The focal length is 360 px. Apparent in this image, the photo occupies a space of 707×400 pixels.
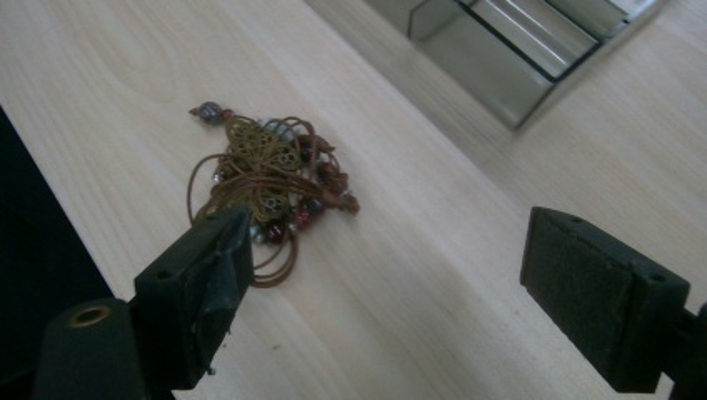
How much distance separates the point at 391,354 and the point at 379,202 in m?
0.057

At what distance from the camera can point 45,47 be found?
176 mm

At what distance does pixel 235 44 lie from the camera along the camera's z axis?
0.172 metres

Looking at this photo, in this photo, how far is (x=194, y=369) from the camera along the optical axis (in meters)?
0.066

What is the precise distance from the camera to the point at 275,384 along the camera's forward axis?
0.129 meters

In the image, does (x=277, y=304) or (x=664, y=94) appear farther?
(x=664, y=94)

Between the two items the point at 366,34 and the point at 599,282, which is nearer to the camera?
the point at 599,282

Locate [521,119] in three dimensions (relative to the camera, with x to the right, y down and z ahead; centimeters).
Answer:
(6.3, -3.0, 13.6)

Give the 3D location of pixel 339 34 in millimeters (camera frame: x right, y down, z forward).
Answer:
(-6, -79, 171)

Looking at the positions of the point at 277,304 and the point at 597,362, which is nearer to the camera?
the point at 597,362

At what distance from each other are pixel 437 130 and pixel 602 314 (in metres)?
0.102

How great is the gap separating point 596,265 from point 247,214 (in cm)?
7.7

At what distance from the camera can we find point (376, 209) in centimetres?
14.7

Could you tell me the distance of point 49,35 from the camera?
0.178 meters

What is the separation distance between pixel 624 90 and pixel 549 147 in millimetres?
46

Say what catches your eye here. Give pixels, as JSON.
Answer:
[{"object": "clear compartment box", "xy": [509, 50]}]

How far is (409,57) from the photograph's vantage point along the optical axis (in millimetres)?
166

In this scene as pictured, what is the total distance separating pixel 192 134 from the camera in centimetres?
15.9
